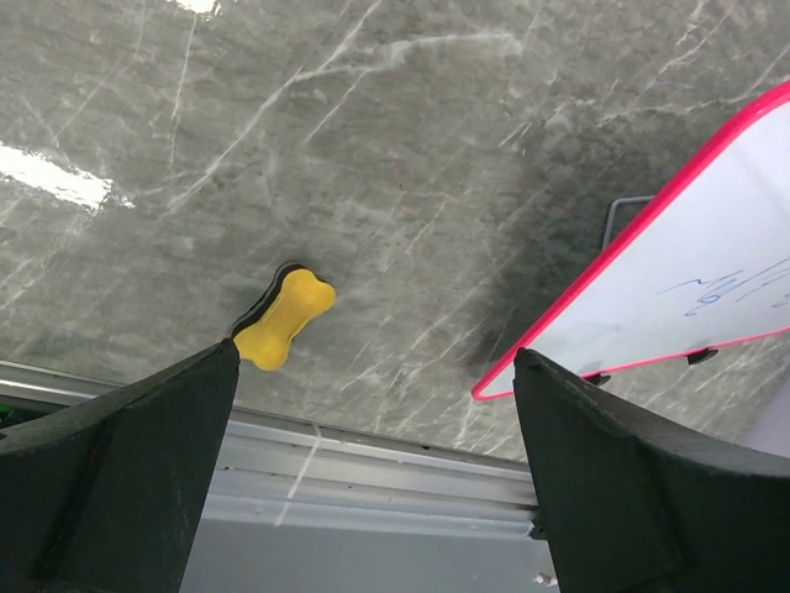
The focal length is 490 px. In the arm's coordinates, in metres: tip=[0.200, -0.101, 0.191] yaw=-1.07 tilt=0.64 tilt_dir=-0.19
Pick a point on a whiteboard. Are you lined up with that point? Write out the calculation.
Whiteboard: at (693, 278)
Spot straight below the gripper: (261, 221)
Error right in the picture ≈ 0.239 m
Error up in the picture ≈ -0.029 m
Picture right, in the arm's axes = (cos(yaw), sin(yaw)) = (cos(-1.07), sin(-1.07)) = (0.480, -0.877)
Picture up, in the arm's axes = (-sin(yaw), cos(yaw)) = (0.877, 0.480)
Move = error right * picture right + error up * picture up = 0.239 * (0.480, -0.877) + (-0.029) * (0.877, 0.480) = (0.089, -0.224) m
Goal = tip + move = (0.200, -0.101) + (0.089, -0.224) = (0.289, -0.325) m
Distance to move = sqrt(0.089^2 + (-0.224)^2) = 0.241 m
Lined up (within 0.02 m)? 0.241 >= 0.02, so no
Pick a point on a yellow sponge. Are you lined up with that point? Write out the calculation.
Yellow sponge: at (298, 297)
Spot straight below the gripper: (261, 221)
Error right in the picture ≈ 0.016 m
Error up in the picture ≈ -0.046 m
Picture right, in the arm's axes = (cos(yaw), sin(yaw)) = (cos(-1.07), sin(-1.07)) = (0.480, -0.877)
Picture up, in the arm's axes = (-sin(yaw), cos(yaw)) = (0.877, 0.480)
Move = error right * picture right + error up * picture up = 0.016 * (0.480, -0.877) + (-0.046) * (0.877, 0.480) = (-0.033, -0.036) m
Goal = tip + move = (0.200, -0.101) + (-0.033, -0.036) = (0.167, -0.137) m
Distance to move = sqrt((-0.033)^2 + (-0.036)^2) = 0.049 m
Lined up (within 0.02 m)? 0.049 >= 0.02, so no
